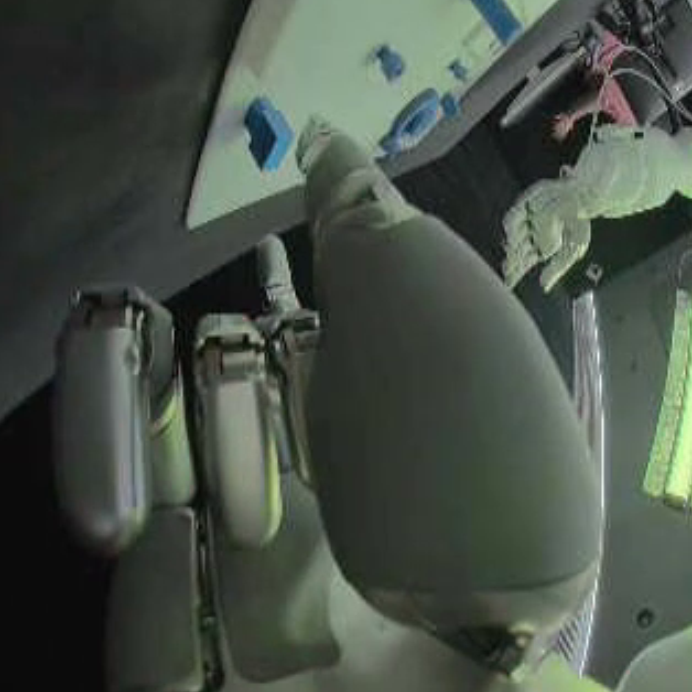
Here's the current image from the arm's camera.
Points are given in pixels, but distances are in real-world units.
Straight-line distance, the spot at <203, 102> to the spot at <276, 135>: 3.8 cm.
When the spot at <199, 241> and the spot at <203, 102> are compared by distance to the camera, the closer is the spot at <203, 102>.
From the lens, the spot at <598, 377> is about 164.8 cm away.
